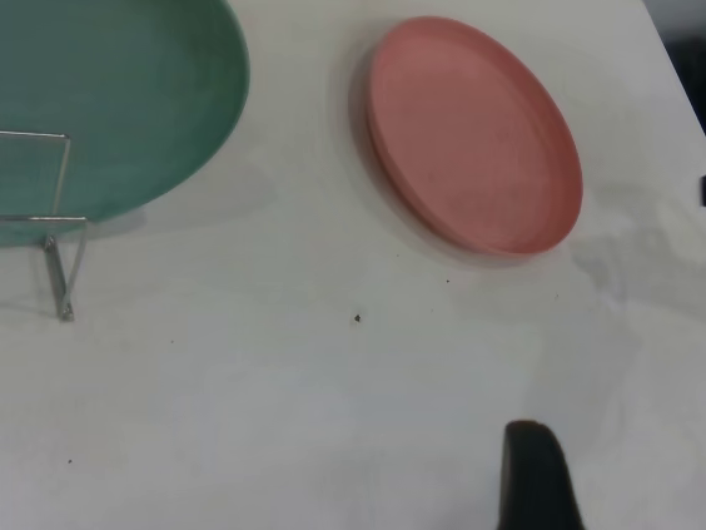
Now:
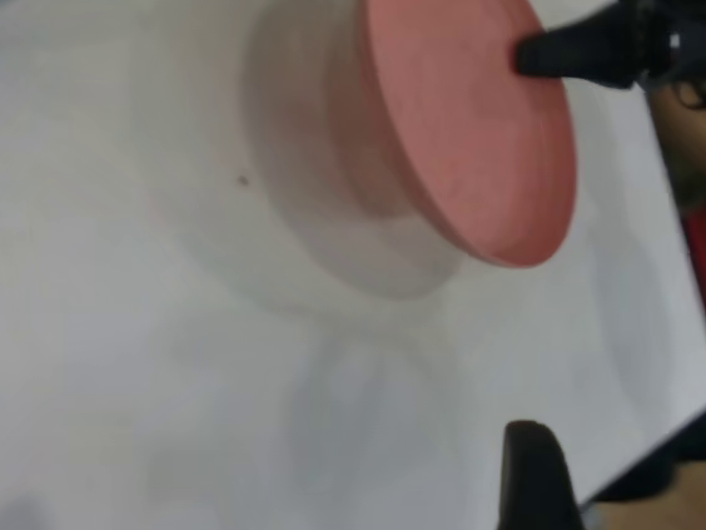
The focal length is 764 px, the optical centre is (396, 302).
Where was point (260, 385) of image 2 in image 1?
[378, 499]
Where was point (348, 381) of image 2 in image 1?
[458, 497]
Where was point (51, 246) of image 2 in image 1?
[206, 382]
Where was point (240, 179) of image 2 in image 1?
[357, 319]
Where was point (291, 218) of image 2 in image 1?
[401, 350]
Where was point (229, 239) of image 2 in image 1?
[348, 371]
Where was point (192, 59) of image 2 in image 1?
[317, 225]
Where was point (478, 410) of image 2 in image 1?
[591, 527]
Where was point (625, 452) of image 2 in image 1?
out of view
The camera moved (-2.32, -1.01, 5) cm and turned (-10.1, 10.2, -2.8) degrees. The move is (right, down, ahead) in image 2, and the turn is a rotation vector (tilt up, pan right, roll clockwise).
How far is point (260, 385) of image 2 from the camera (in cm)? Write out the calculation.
In image 1: (378, 499)
Lens distortion: small
Corrected for the turn = (378, 499) rotated by (10.1, -10.2, 2.8) degrees = (236, 358)
Disparity in y = 358 - 385 = -27 px
Pixels from centre = 358 - 302 = 56 px
Depth = (focal length * move down - pixels from centre * move ahead) / disparity = (764 * (-1.01) - 56 * 5) / (-27) = (-771.64 - 280) / (-27) = -1051.64 / (-27) = 38.9 cm
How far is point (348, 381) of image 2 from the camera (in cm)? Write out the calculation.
In image 1: (458, 497)
Lens distortion: small
Corrected for the turn = (458, 497) rotated by (10.1, -10.2, 2.8) degrees = (315, 358)
Disparity in x = 315 - 348 = -33 px
Pixels from centre = 315 - 396 = -81 px
Depth = (focal length * move right - pixels from centre * move ahead) / disparity = (764 * (-2.32) - (-81) * 5) / (-33) = (-1772.48 - (-405)) / (-33) = -1367.48 / (-33) = 41.4 cm
